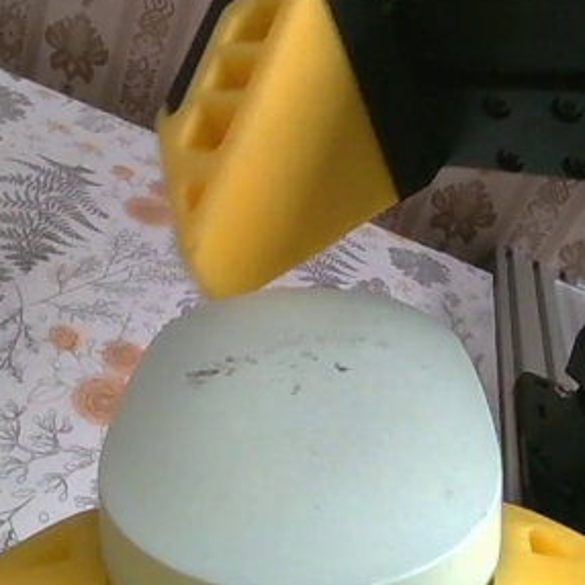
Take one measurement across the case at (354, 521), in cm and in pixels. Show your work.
Real size ≈ 3.5 cm
Edges: (101, 521), (500, 521)
Apparent size = 500 - 101 = 399 px
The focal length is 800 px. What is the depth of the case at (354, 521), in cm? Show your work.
Depth = focal length * real size / apparent size = 800 * 3.5 / 399 = 7.0 cm
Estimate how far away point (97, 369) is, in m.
0.48
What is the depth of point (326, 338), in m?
0.09
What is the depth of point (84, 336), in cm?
50.4
